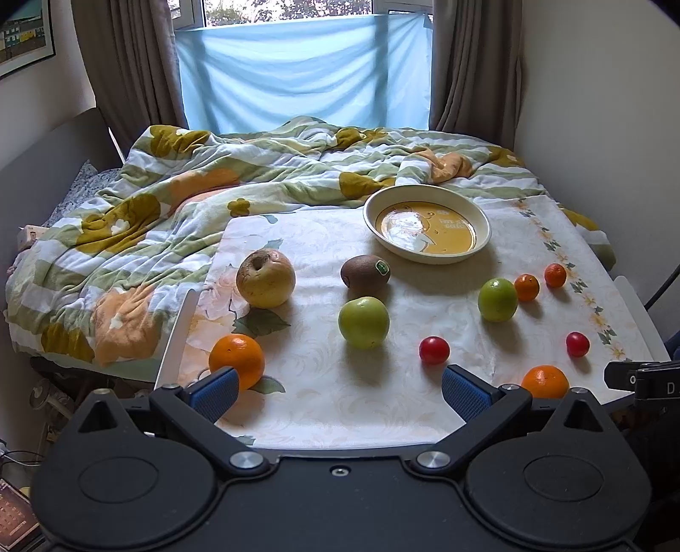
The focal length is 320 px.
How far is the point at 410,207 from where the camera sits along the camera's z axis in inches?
20.43

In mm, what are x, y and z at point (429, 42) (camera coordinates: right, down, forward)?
(446, -1273, 1154)

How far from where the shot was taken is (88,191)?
929mm

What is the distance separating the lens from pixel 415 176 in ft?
2.900

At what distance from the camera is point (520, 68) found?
1006 millimetres

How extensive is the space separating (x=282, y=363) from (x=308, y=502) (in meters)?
0.293

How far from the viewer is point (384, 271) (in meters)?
0.381

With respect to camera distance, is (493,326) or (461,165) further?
(461,165)

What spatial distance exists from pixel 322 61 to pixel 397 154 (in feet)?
2.399

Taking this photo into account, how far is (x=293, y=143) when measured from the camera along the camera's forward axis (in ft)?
3.612

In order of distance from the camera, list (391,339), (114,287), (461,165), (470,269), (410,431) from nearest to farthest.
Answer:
(410,431), (391,339), (470,269), (114,287), (461,165)

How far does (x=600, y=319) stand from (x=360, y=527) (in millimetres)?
483

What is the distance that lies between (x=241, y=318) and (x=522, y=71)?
1610 mm

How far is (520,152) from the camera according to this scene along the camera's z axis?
1268 mm

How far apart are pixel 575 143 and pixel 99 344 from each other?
1.665 meters

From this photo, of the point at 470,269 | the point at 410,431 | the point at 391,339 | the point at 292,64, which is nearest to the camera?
the point at 410,431

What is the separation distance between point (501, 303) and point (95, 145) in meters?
1.746

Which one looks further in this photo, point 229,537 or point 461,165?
point 461,165

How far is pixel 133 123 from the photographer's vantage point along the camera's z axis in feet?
3.820

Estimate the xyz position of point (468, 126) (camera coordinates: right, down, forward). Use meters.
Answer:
(0.655, -0.879, 1.365)

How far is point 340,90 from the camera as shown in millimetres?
1373

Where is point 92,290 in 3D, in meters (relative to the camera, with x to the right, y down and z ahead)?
(-0.677, -0.018, 0.674)
